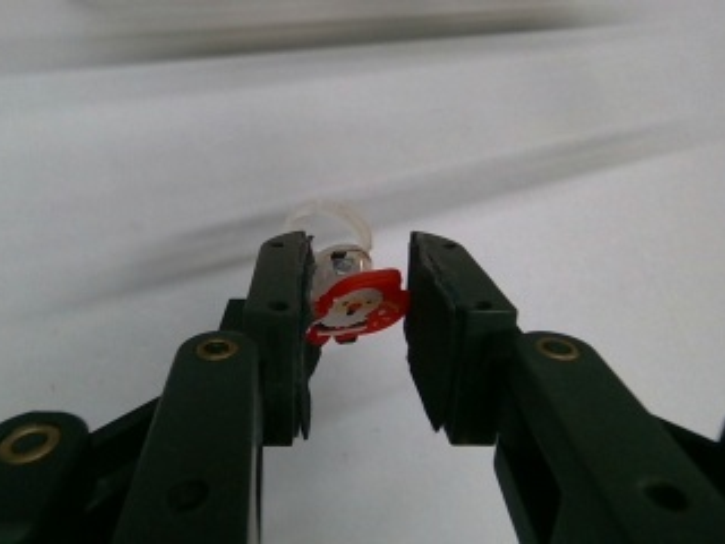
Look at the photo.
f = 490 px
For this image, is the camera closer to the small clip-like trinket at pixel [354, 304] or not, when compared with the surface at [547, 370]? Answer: No
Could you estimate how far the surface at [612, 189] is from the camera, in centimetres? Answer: 21.4 cm
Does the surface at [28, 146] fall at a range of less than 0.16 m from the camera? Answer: Yes
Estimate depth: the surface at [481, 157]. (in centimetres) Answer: 19.0 cm
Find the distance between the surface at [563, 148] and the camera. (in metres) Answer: 0.210 m
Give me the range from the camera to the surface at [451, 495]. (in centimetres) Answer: 14.5 cm
